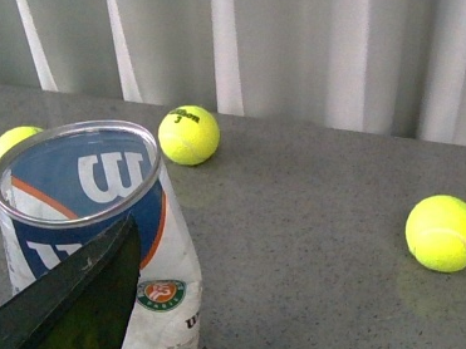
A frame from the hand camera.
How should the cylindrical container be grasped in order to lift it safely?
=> Gently but firmly around its sides.
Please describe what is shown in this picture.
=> A Wilson-style tennis ball can stands at the left of a flat surface with several yellow tennis balls around it, in front of a pleated curtain.
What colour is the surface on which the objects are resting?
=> The surface is dark grey.
Relative to the gripper, is the can @ [170, 332] on the left?
=> yes
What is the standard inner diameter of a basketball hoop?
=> 18 inches (about 46 cm).
